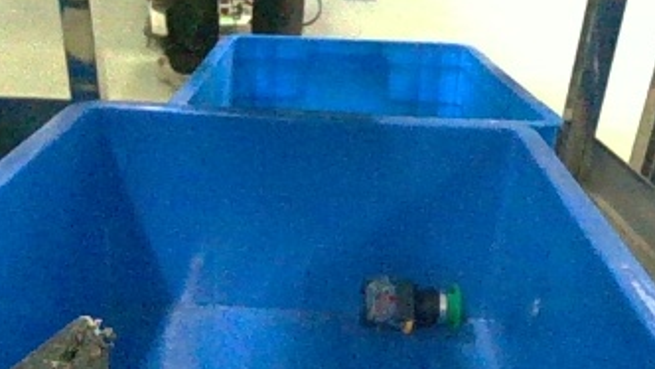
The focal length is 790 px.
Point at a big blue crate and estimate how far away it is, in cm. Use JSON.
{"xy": [253, 73], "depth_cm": 101.2}
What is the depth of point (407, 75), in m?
1.03
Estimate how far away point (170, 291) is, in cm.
64.4
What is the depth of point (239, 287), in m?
0.65
